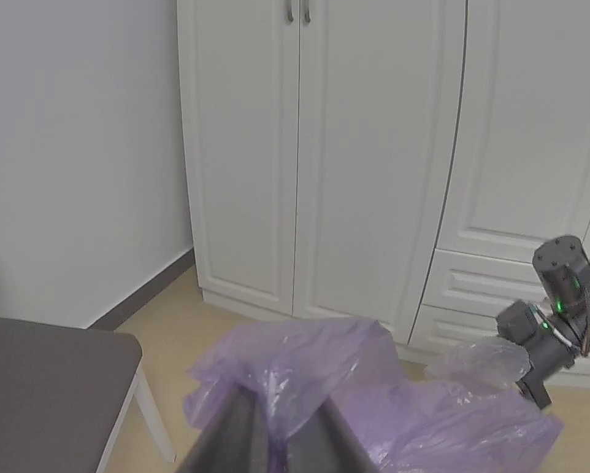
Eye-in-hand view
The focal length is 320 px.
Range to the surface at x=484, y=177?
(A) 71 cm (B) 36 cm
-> (A) 71 cm
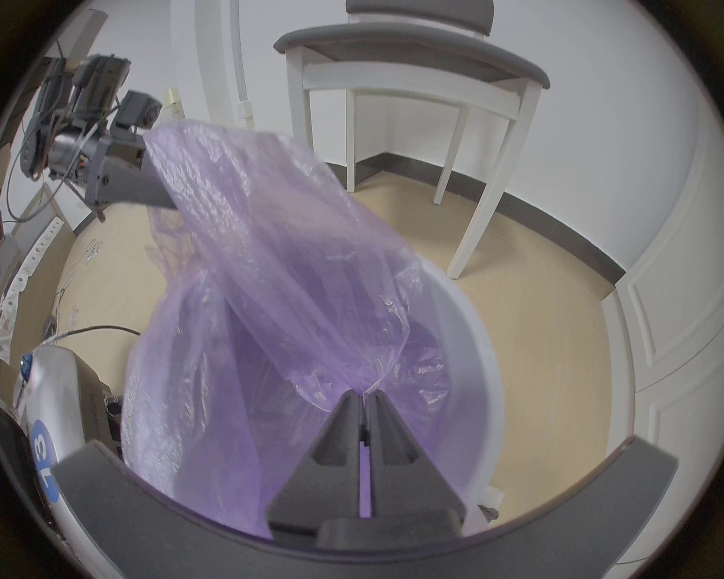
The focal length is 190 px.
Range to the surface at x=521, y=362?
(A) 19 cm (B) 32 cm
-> (B) 32 cm
